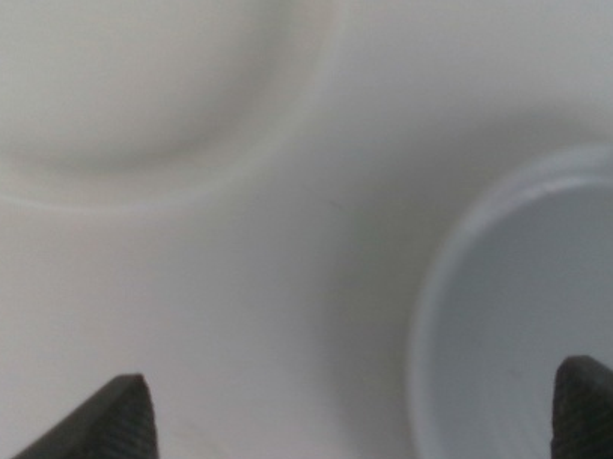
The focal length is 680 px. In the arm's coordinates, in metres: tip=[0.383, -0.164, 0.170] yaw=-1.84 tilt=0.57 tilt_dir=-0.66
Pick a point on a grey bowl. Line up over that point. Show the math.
Grey bowl: at (610, 321)
Spot straight below the gripper: (271, 379)
Gap right in the picture ~ 0.139 m
Gap up in the picture ~ 0.016 m
Picture right, in the arm's axes = (cos(yaw), sin(yaw)) = (cos(-1.84), sin(-1.84)) = (-0.266, -0.964)
Picture up, in the arm's axes = (-sin(yaw), cos(yaw)) = (0.964, -0.266)
Move = gap right * picture right + gap up * picture up = 0.139 * (-0.266, -0.964) + 0.016 * (0.964, -0.266) = (-0.022, -0.138) m
Goal = tip + move = (0.383, -0.164) + (-0.022, -0.138) = (0.361, -0.302) m
Distance to move = sqrt((-0.022)**2 + (-0.138)**2) = 0.140 m
Lined up before moving (within 0.02 m)? 0.140 >= 0.02, so no
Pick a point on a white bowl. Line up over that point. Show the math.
White bowl: at (83, 79)
Spot straight below the gripper: (271, 379)
Gap right in the picture ~ -0.064 m
Gap up in the picture ~ 0.107 m
Picture right, in the arm's axes = (cos(yaw), sin(yaw)) = (cos(-1.84), sin(-1.84)) = (-0.266, -0.964)
Picture up, in the arm's axes = (-sin(yaw), cos(yaw)) = (0.964, -0.266)
Move = gap right * picture right + gap up * picture up = -0.064 * (-0.266, -0.964) + 0.107 * (0.964, -0.266) = (0.120, 0.033) m
Goal = tip + move = (0.383, -0.164) + (0.120, 0.033) = (0.503, -0.131) m
Distance to move = sqrt(0.120**2 + 0.033**2) = 0.124 m
Lined up before moving (within 0.02 m)? 0.124 >= 0.02, so no
